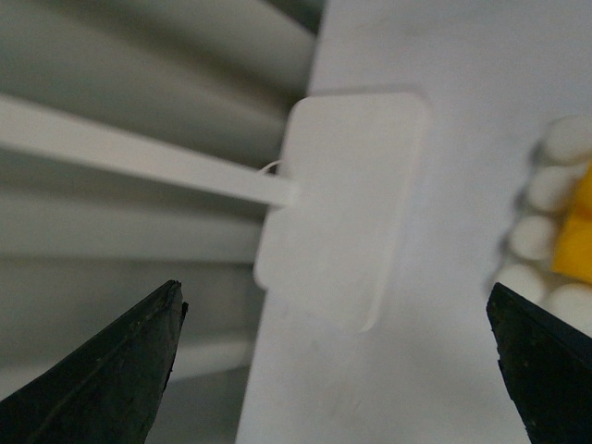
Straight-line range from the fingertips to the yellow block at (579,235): seven inches.
